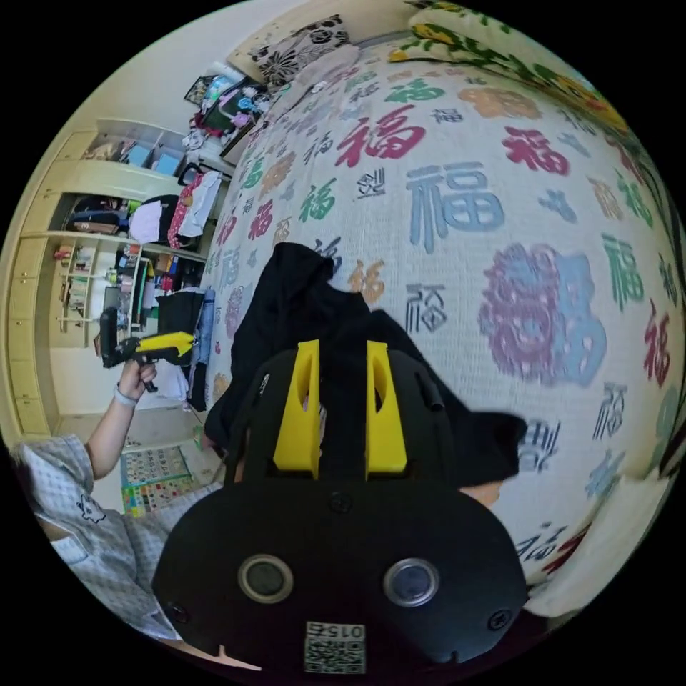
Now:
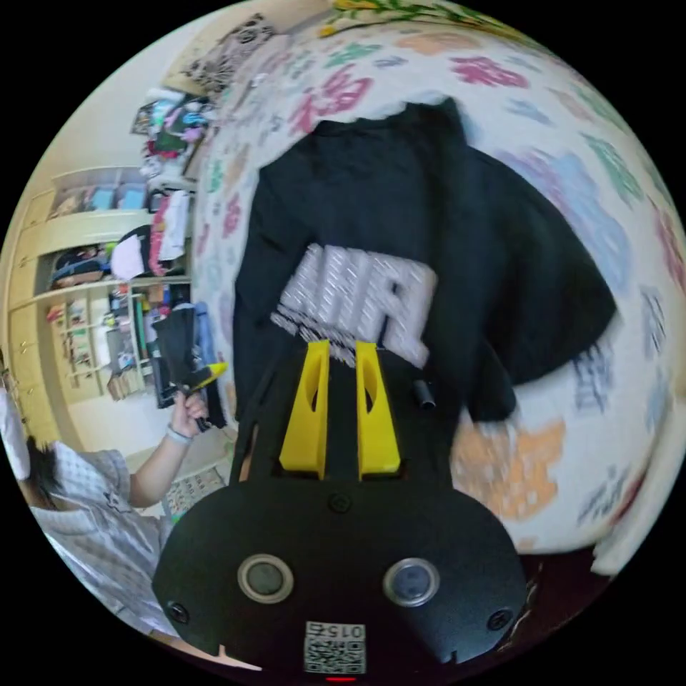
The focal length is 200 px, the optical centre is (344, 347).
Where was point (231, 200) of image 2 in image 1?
[265, 205]
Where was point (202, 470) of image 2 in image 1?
[166, 446]
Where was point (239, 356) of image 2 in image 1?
[238, 353]
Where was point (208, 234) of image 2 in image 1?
[233, 227]
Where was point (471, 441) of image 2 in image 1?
hidden
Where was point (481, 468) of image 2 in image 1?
hidden
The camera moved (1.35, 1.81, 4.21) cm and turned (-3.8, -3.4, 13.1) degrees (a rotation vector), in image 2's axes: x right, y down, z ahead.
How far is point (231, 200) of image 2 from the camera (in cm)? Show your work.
Match in image 1: (265, 205)
Lens distortion: too large to triangulate
Depth by eye ≈ 38.0 cm
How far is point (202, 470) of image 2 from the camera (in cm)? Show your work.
Match in image 1: (166, 446)
Lens distortion: too large to triangulate
Depth by eye ≈ 147.4 cm
